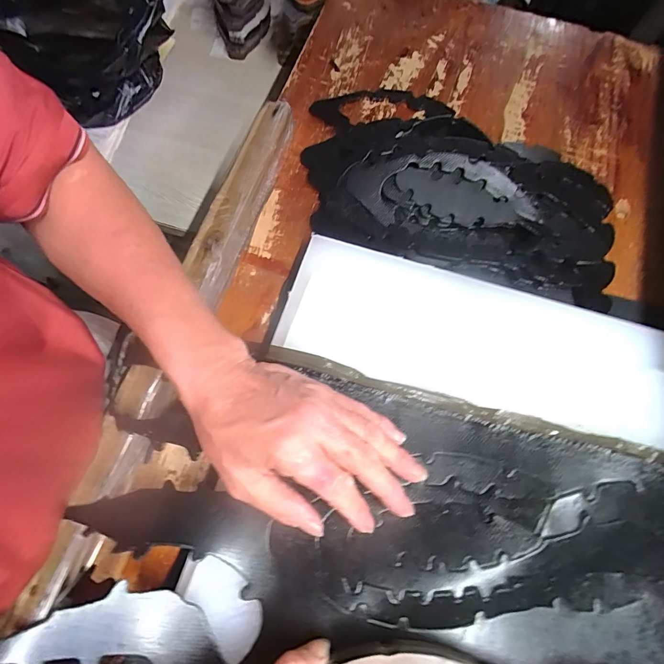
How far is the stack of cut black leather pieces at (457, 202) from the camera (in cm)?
39.2
